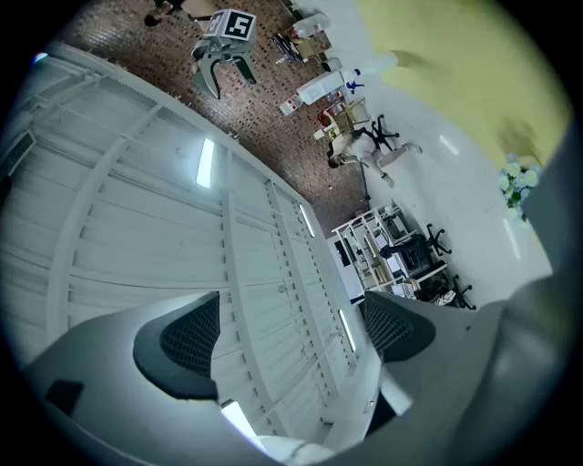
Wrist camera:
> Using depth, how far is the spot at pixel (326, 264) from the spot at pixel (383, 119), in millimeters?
4030 mm
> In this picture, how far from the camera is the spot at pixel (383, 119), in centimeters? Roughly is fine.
164 cm
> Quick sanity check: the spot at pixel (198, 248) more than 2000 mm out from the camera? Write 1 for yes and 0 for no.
0
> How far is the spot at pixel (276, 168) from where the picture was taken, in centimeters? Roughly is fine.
357 cm
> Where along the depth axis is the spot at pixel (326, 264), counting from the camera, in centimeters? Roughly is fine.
437 cm
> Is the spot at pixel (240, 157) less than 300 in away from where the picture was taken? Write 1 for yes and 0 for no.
1
